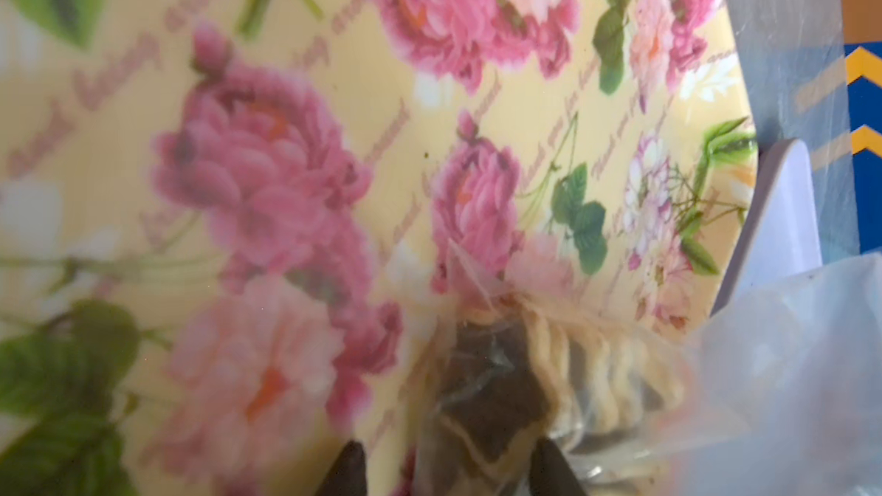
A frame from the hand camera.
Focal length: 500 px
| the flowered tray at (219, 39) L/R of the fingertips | Left. |
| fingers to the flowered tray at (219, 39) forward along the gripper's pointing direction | 0.6 in. |
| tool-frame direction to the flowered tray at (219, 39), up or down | Up. |
